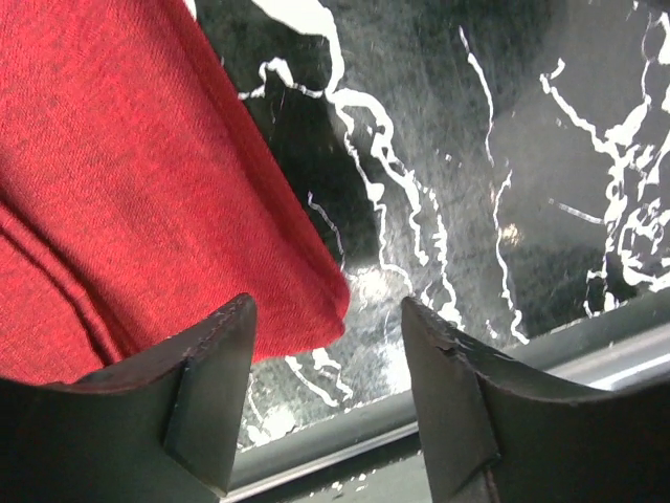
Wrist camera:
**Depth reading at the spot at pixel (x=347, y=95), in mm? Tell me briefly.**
Somewhere near 155 mm.

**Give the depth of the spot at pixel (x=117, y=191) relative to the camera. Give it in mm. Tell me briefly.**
Looks like 149 mm.

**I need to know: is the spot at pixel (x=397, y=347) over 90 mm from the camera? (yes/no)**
yes

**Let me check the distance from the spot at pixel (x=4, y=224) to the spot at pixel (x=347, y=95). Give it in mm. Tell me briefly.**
Just about 133 mm.

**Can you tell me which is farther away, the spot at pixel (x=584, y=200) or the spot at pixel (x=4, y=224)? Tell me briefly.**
My answer is the spot at pixel (x=584, y=200).

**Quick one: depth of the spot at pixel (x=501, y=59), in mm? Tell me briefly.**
Around 157 mm.

